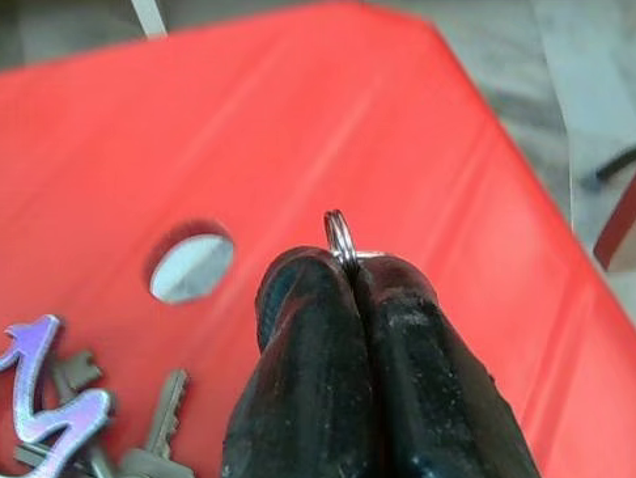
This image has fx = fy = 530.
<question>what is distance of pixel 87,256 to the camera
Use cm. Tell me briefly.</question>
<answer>The distance from the camera to pixel 87,256 is 17.9 cm.</answer>
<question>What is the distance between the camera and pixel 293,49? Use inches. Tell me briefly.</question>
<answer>The distance between the lens and pixel 293,49 is 9.3 in.</answer>
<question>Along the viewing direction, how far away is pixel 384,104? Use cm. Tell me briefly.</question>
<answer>From the viewpoint of this photo, pixel 384,104 is 21.2 cm away.</answer>
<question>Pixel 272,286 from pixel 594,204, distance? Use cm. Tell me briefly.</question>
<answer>Straight-line distance, pixel 272,286 to pixel 594,204: 73.0 cm.</answer>
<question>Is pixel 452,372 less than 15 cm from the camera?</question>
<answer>yes</answer>
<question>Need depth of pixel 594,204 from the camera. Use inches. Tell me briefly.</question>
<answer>The camera sees pixel 594,204 at a depth of 27.7 in.</answer>
